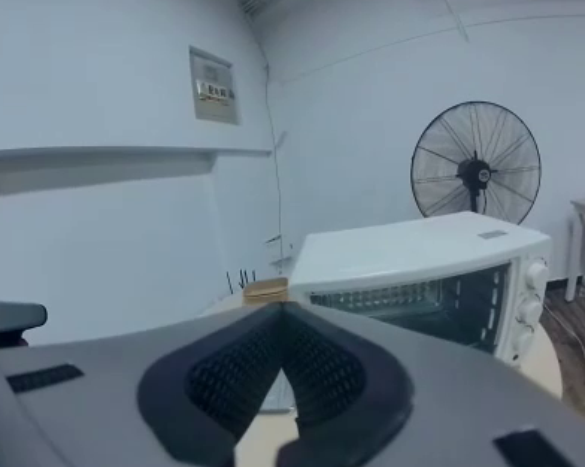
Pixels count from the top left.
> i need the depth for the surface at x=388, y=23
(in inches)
49.4
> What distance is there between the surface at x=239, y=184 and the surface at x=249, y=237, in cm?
44.8
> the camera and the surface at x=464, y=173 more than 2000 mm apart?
No.
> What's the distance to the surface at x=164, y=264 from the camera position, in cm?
126.7
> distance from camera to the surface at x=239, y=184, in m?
1.723
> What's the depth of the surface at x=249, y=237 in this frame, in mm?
1839
